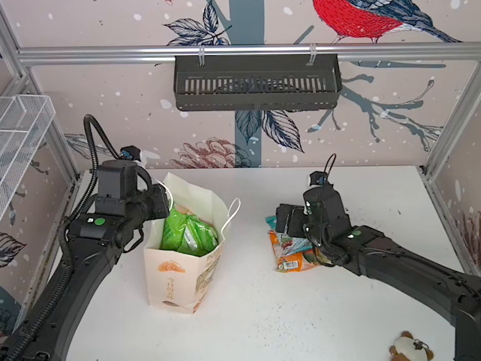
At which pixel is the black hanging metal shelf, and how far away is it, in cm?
(227, 85), 106.8 cm
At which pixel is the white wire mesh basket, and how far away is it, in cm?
(26, 118), 93.4 cm
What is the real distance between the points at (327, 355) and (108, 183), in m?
0.62
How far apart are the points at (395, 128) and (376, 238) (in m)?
0.65
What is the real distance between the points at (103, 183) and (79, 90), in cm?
57.6
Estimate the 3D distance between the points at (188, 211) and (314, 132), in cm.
50.1
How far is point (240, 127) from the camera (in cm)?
115.1
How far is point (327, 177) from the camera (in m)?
0.79
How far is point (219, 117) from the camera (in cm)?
112.7
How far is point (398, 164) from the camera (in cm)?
124.9
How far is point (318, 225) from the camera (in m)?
0.70
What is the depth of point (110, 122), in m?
1.13
